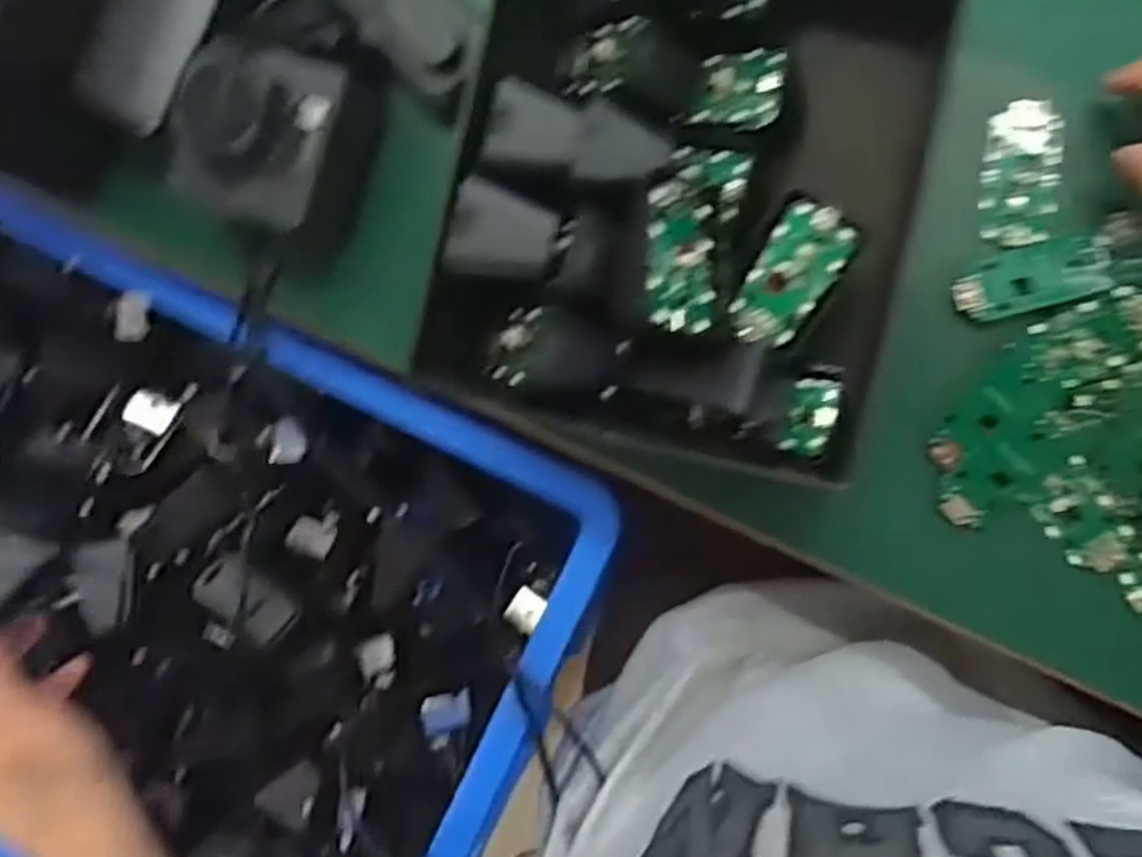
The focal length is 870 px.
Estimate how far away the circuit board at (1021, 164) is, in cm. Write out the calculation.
Opposite edges: (1024, 98), (1016, 248)
Real size ~ 6.8 cm
Apparent size = sqrt((1024 - 1016)**2 + (248 - 98)**2) = 150 px
Distance = focal length * real size / apparent size = 870 * 6.8 / 150 = 39.4 cm
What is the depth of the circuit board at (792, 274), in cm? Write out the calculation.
Opposite edges: (831, 206), (754, 343)
Real size ~ 6.8 cm
Apparent size = sqrt((831 - 754)**2 + (343 - 206)**2) = 157 px
Distance = focal length * real size / apparent size = 870 * 6.8 / 157 = 37.7 cm
